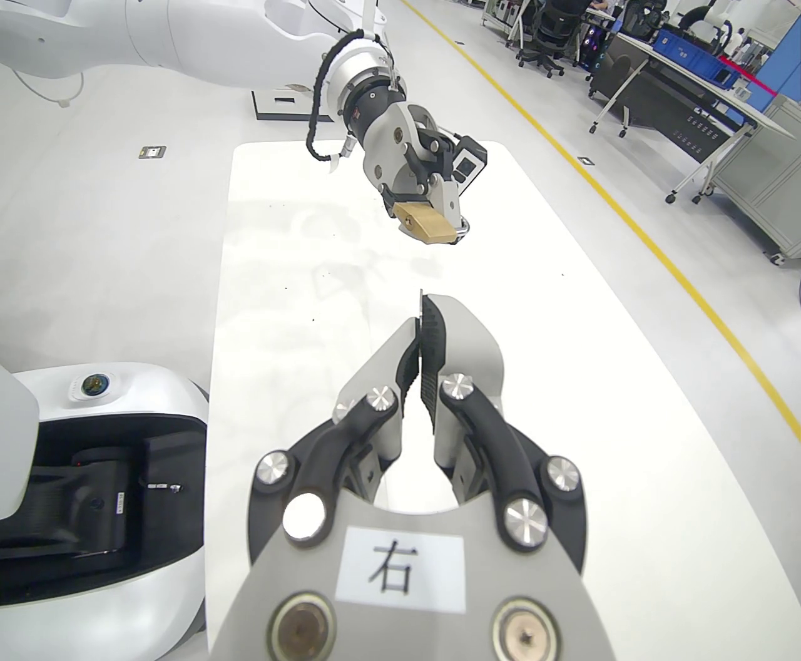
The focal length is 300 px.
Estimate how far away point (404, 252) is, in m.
0.48
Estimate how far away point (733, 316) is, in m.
1.63
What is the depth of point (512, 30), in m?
3.84
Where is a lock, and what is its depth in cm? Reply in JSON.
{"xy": [425, 223], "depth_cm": 22.5}
